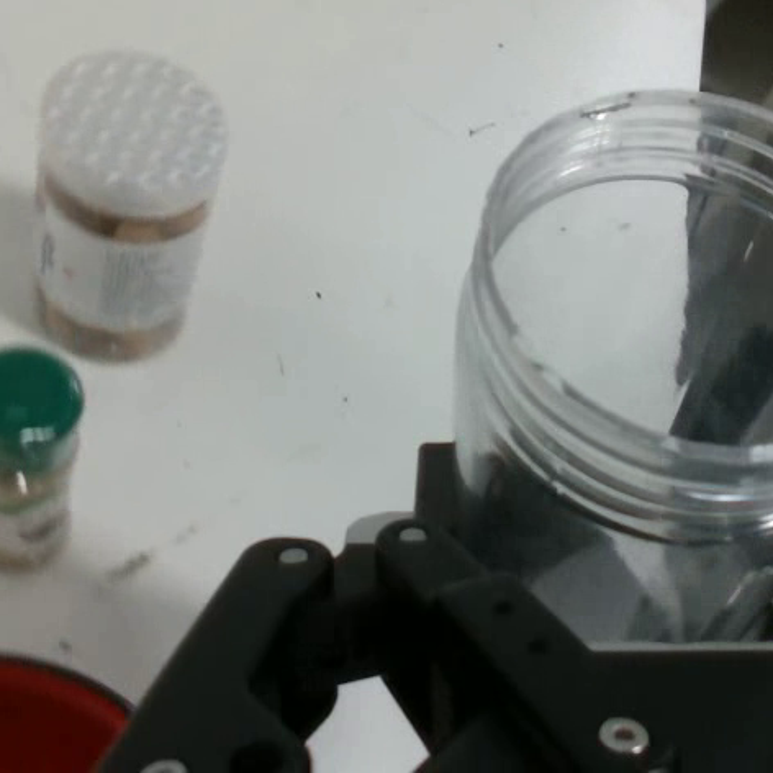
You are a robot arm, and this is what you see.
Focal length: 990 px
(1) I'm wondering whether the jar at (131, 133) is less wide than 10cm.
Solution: Yes
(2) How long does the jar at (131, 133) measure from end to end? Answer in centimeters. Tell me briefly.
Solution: Lengthwise, the jar at (131, 133) comes in at around 12.9cm.
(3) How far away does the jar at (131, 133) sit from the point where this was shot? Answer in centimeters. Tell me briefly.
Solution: The distance between the lens and the jar at (131, 133) is 34.9cm.
